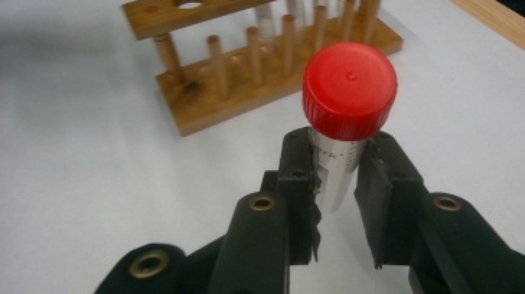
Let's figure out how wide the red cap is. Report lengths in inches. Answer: 0.7 inches
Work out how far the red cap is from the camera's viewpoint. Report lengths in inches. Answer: 2.6 inches
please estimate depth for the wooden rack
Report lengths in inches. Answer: 10.8 inches
